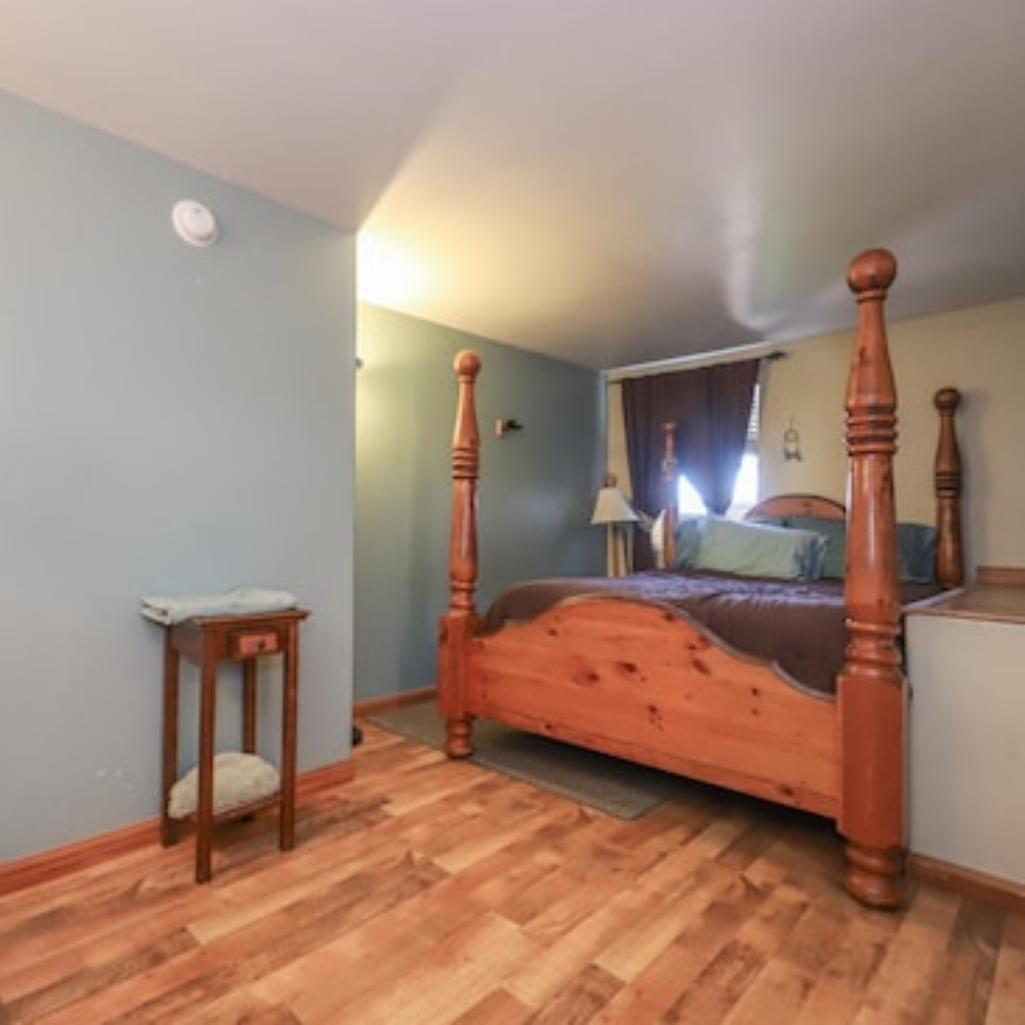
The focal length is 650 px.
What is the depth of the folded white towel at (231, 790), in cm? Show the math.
Edges: (171, 789), (279, 780)
Physical span ≈ 31.4 cm
Span in pixels = sqrt((279 - 171)^2 + (789 - 780)^2) = 108 px
Distance from the camera = focal length * physical span / span in pixels = 650 * 31.4 / 108 = 189.0 cm
